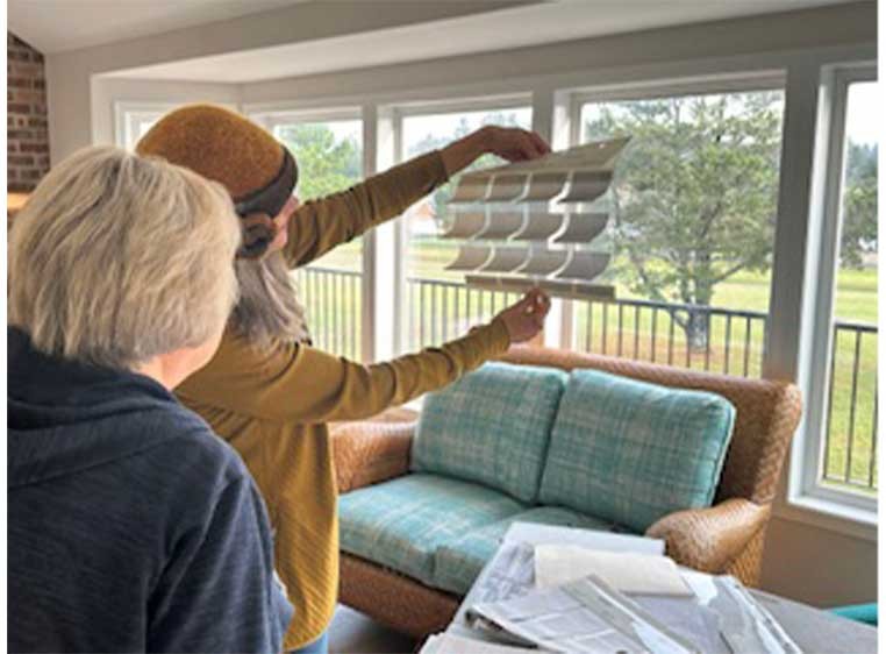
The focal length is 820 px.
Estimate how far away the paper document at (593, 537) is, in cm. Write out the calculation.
Edge pixels: (505, 532), (664, 542)
Physical size: about 32.4 cm
Size in pixels = sqrt((664 - 505)^2 + (542 - 532)^2) = 159 px
Distance = focal length * physical size / size in pixels = 820 * 32.4 / 159 = 167.1 cm
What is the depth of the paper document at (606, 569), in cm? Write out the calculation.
Edge pixels: (533, 564), (682, 574)
Physical size: about 26.7 cm
Size in pixels = sqrt((682 - 533)^2 + (574 - 564)^2) = 149 px
Distance = focal length * physical size / size in pixels = 820 * 26.7 / 149 = 146.9 cm
